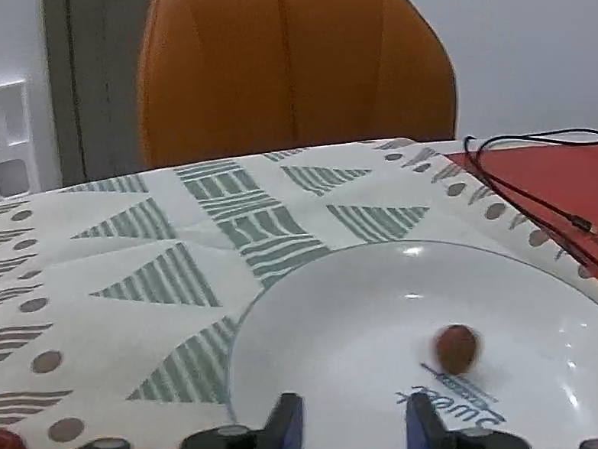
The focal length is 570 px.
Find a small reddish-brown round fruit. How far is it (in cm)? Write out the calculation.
Position in the image: (456, 349)
Opposite edges: (455, 324), (455, 376)
Apparent span = 376 - 324 = 52 px
Real span ≈ 2.7 cm
Distance = focal length × real span / apparent span = 570 × 2.7 / 52 = 29.6 cm
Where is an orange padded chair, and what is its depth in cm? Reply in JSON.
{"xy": [292, 60], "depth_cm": 75.6}
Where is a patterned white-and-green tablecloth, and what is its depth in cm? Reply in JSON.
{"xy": [21, 297], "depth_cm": 30.2}
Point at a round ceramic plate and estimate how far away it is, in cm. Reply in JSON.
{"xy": [555, 313], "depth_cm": 30.8}
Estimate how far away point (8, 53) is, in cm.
126.0
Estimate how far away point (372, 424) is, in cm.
26.2
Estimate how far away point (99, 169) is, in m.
1.565
